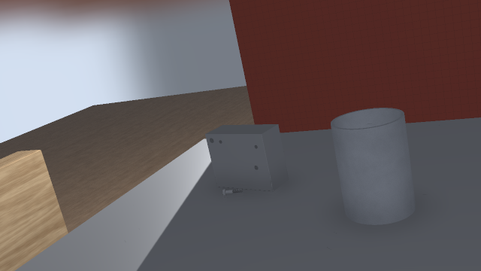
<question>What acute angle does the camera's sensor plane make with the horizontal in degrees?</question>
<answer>75</answer>
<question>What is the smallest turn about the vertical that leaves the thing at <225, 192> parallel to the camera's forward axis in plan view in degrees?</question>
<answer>76</answer>
